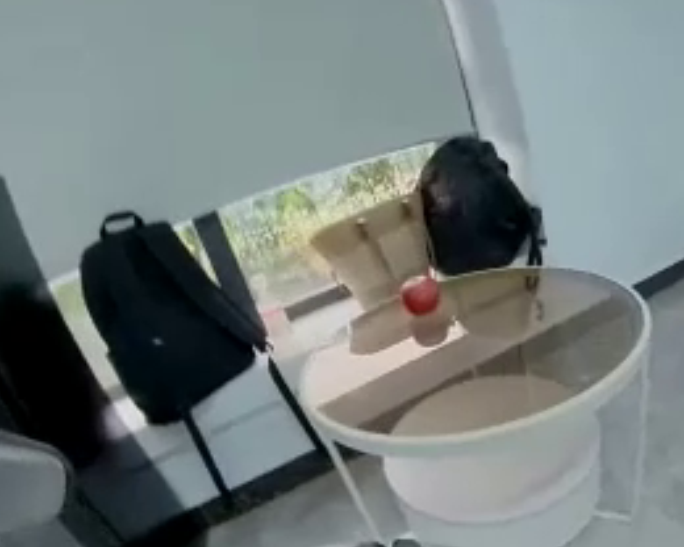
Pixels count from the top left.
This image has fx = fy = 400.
Checking pixel (514, 253) against pixel (414, 287), the farther from the camera turns out to be pixel (514, 253).
The range from the camera to pixel (380, 93) is 1214 mm.
Pixel (377, 393) has a depth from the camera of 574 mm.
Along the camera's viewing axis, pixel (264, 356) is 1056 mm out.
